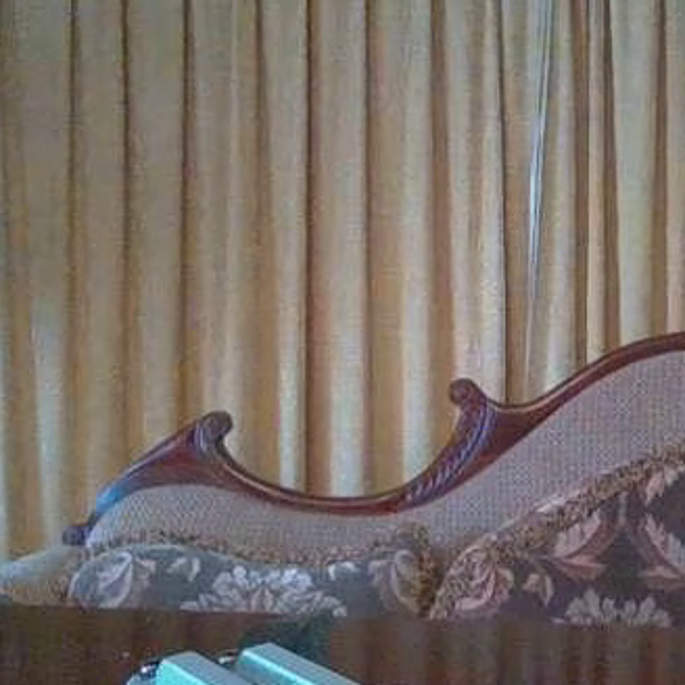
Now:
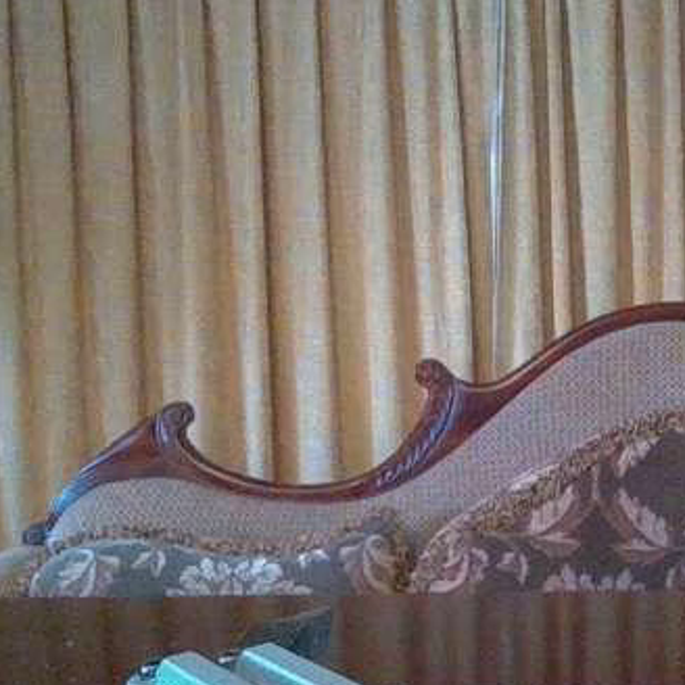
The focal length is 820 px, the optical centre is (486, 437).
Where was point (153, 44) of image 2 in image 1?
[207, 63]
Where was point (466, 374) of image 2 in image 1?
[498, 395]
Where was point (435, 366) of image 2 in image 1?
[468, 386]
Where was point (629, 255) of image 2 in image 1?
[664, 281]
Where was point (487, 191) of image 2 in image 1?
[526, 214]
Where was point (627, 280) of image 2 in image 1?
[661, 308]
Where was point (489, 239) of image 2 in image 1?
[526, 261]
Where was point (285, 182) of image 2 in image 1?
[328, 200]
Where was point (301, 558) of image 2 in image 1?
[331, 570]
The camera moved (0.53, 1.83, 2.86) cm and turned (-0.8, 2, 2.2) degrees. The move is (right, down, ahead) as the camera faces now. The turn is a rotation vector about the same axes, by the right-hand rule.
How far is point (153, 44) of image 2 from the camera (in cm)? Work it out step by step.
In image 1: (207, 63)
Lens distortion: small
With the camera's turn undone = (207, 63) rotated by (0.8, -2, -2.2) degrees = (158, 56)
Parallax in y = 56 - 44 = 12 px
Pixels from centre = 56 - 437 = -381 px
Depth = (focal length × move down - pixels from centre × move ahead) / parallax = (820 × 1.83 - (-381) × 2.86) / 12 = (1500.6 - (-1089.66)) / 12 = 2590.26 / 12 = 215.9 cm
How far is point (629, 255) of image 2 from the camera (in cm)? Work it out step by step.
In image 1: (664, 281)
Lens distortion: small
With the camera's turn undone = (664, 281) rotated by (0.8, -2, -2.2) degrees = (628, 264)
Parallax in y = 264 - 255 = 9 px, too small to triangulate
Depth ≈ 224.2 cm
